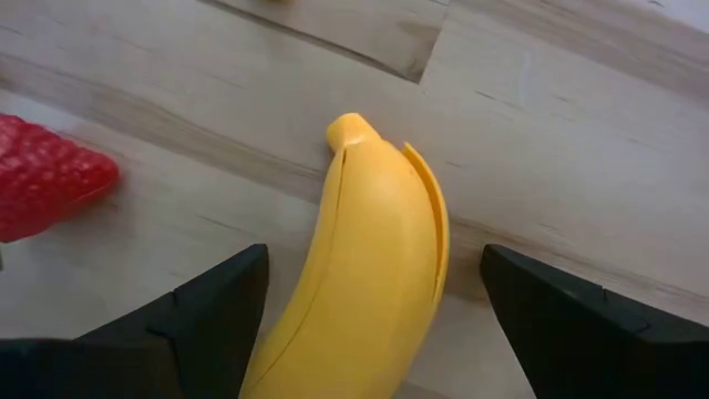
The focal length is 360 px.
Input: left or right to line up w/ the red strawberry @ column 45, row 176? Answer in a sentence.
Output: It's left for the red strawberry @ column 45, row 176.
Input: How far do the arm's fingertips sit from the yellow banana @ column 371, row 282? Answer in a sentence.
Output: The fingertips are 25 mm from the yellow banana @ column 371, row 282.
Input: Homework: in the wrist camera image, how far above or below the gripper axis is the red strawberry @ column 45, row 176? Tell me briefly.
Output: A correction of 30 mm up.
